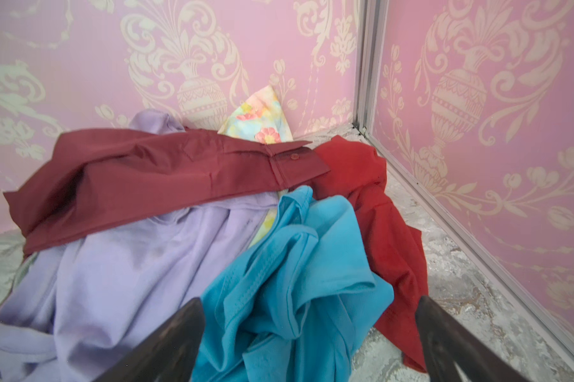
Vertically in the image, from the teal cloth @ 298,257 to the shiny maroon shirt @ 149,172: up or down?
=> up
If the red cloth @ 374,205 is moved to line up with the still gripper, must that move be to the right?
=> no
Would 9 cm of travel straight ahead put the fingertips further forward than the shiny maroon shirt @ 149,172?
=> no
